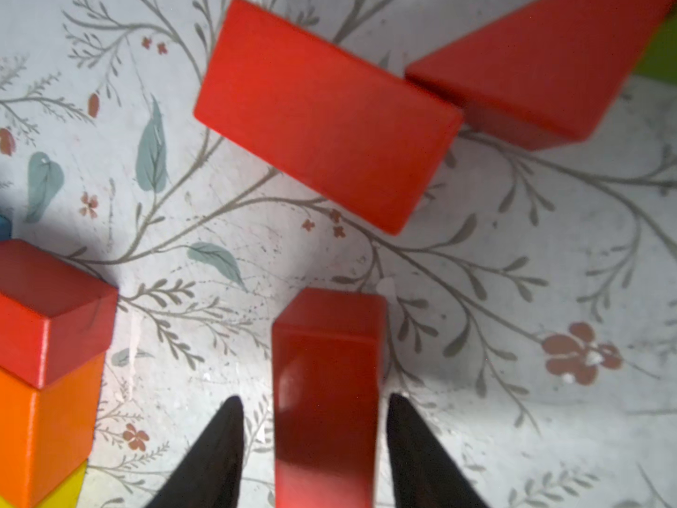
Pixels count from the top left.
Estimate the distance between the fingertips and the red block located at (328,397). (Unit: mm) Reply in plain English. The Euclidean distance from the gripper fingertips to the red block located at (328,397) is 18 millimetres.
Give me the in-plane correction for aiming the gripper at the red brick located at (322,114). (Unit: mm) Reply in plain English. The in-plane displacement between the gripper axis and the red brick located at (322,114) amounts to 0 millimetres left and 78 millimetres up.
The red brick located at (322,114) is how far from the camera in mm? Reply in plain English. The range from the camera to the red brick located at (322,114) is 74 millimetres.
